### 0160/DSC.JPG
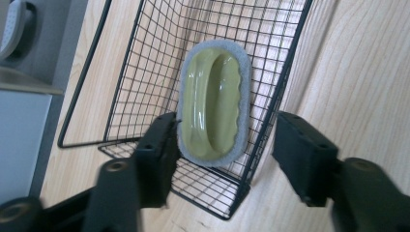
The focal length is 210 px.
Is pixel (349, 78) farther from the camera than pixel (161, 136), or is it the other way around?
Pixel (349, 78) is further.
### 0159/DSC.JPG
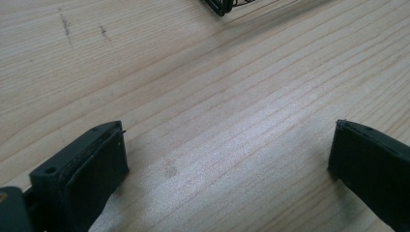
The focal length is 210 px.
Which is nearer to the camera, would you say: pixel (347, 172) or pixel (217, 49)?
That's pixel (347, 172).
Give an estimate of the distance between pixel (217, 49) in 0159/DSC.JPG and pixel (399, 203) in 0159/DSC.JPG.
It comes to 10.8 centimetres.
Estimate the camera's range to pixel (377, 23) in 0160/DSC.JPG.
Roughly 18.7 centimetres.
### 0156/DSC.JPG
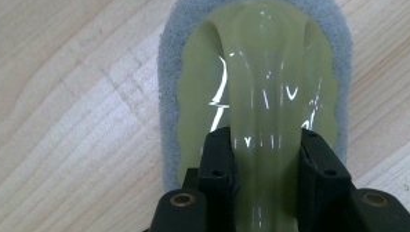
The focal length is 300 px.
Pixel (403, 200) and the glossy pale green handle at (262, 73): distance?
approx 11.5 centimetres
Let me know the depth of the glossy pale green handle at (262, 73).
It's 8.6 centimetres away.
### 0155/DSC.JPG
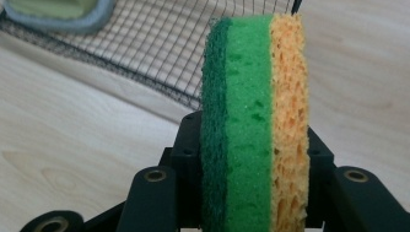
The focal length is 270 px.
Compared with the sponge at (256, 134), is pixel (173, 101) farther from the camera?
yes
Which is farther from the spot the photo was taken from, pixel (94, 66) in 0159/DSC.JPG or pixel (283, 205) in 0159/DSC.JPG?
Pixel (94, 66) in 0159/DSC.JPG is further.
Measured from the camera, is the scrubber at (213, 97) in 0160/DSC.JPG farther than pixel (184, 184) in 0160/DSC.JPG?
no
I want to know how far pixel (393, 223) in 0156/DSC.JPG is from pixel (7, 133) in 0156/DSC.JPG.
The distance is about 16.8 centimetres.
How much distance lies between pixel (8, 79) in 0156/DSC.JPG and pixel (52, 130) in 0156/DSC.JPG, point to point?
It's about 3.1 centimetres.
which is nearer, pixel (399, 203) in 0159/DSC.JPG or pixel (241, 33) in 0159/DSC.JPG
Pixel (399, 203) in 0159/DSC.JPG is nearer the lens.
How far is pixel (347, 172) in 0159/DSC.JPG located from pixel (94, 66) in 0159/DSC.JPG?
13.7 centimetres or so.
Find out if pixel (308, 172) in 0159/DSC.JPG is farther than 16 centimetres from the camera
no
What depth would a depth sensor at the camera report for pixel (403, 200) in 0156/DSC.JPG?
Close to 14.1 centimetres.
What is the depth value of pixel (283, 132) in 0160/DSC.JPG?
Close to 9.2 centimetres.
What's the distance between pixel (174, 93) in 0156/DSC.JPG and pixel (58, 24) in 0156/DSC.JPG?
Approximately 6.8 centimetres.
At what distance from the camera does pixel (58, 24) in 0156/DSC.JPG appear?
14.8 centimetres.
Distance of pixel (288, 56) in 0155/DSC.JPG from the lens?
That's 6.6 centimetres.
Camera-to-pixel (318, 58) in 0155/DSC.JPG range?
It's roughly 31.0 centimetres from the lens.
